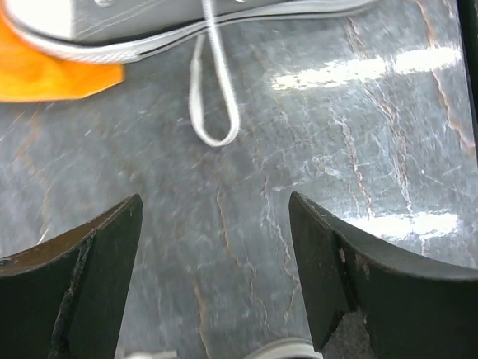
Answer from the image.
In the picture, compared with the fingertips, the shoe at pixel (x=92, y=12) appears higher.
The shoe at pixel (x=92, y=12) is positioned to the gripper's left.
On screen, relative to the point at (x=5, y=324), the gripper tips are higher.
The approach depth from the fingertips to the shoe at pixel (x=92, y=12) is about 10.7 centimeters.
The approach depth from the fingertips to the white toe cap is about 12.1 centimeters.
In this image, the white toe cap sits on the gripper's left.
